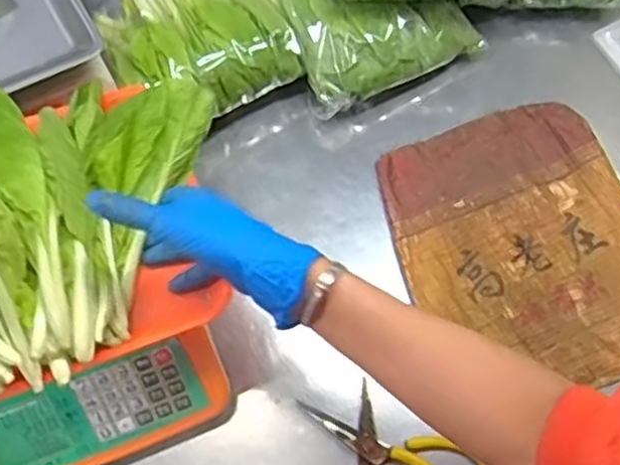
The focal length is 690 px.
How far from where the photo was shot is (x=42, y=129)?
529mm

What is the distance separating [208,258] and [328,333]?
9.1cm

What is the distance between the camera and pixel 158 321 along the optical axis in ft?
1.75

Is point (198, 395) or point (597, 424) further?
point (198, 395)

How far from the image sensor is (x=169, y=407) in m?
0.58

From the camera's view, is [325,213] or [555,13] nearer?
[325,213]

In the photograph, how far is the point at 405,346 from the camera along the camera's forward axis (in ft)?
1.39

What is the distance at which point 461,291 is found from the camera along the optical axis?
644mm

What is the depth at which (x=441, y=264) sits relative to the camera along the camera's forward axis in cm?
65.5

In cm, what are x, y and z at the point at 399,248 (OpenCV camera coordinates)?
(8.8, 1.5, 66.6)

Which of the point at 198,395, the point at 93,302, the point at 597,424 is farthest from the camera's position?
the point at 198,395

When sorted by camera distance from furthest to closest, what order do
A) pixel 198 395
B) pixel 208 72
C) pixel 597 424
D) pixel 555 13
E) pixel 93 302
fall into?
1. pixel 555 13
2. pixel 208 72
3. pixel 198 395
4. pixel 93 302
5. pixel 597 424

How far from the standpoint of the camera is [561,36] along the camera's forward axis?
777 millimetres

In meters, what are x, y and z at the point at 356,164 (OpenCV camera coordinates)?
(0.050, -0.070, 0.712)

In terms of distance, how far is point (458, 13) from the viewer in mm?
734

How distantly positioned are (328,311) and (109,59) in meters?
0.41

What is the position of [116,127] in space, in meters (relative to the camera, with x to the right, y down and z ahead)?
(-0.153, -0.084, 0.566)

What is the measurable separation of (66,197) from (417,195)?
331 millimetres

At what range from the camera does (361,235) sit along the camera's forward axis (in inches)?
27.23

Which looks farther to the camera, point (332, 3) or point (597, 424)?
point (332, 3)

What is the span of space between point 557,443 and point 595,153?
0.41 meters

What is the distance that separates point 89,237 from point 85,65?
0.23 m

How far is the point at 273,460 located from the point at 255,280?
23.4 cm
